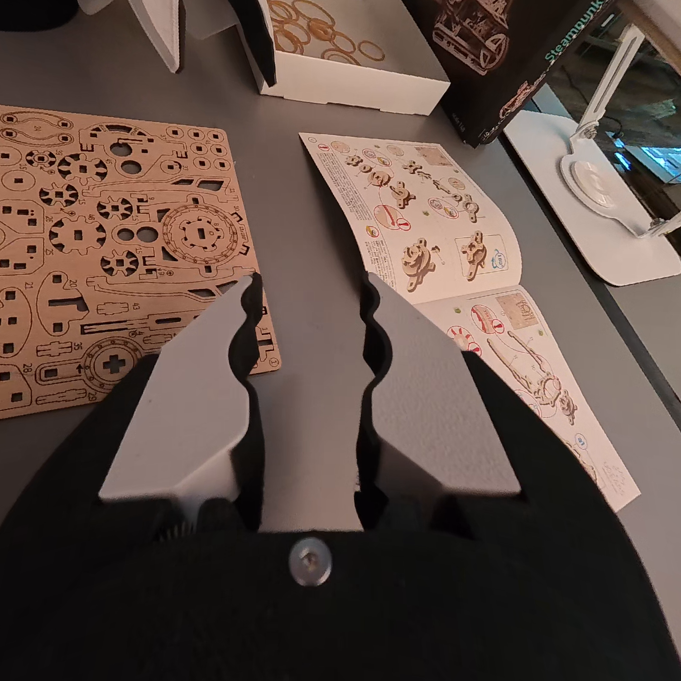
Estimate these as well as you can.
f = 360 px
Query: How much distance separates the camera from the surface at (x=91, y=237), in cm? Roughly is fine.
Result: 17
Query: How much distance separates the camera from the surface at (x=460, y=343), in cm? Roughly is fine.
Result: 24
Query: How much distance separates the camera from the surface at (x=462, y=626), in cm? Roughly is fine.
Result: 5
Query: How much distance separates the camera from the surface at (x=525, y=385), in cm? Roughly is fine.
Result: 25
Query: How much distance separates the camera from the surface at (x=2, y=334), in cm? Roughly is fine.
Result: 14
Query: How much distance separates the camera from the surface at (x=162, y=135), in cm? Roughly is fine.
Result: 20
